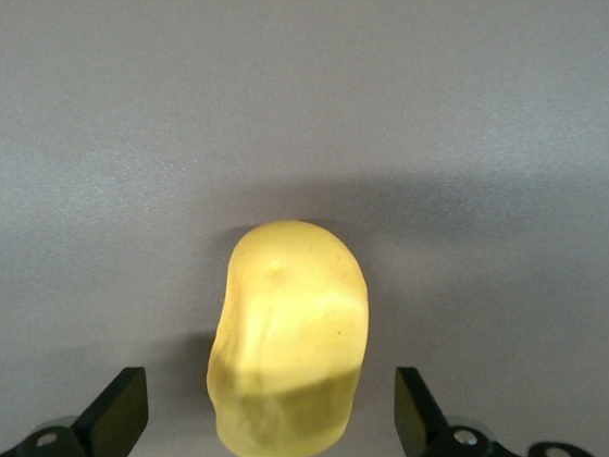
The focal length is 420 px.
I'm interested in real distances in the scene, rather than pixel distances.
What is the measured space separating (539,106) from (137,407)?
19.9 cm

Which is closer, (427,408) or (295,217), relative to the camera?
(427,408)

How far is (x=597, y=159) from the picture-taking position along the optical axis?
7.28 inches

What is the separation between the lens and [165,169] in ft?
0.565

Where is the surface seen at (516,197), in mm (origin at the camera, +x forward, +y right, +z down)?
(183, 92, -13)

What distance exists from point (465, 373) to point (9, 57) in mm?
231

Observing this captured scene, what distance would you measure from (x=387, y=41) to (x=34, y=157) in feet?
0.498

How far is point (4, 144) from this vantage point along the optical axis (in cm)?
16.6

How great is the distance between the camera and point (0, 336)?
17.0cm

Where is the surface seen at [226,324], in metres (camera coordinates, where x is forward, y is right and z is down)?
(0.152, -0.028, 0.035)

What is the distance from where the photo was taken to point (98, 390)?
173mm

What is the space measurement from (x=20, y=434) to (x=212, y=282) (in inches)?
4.14

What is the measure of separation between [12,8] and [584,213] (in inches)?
9.92

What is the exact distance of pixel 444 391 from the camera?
0.608 feet

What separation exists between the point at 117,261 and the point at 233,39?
102mm

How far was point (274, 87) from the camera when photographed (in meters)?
0.174

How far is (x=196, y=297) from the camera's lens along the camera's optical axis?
17.6cm

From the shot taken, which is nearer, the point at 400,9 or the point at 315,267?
the point at 315,267

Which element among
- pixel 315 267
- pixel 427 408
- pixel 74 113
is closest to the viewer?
pixel 427 408

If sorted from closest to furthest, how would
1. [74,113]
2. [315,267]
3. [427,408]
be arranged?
[427,408] < [315,267] < [74,113]

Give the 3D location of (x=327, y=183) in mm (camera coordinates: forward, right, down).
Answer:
(178, 10, -19)

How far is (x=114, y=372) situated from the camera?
0.569 ft
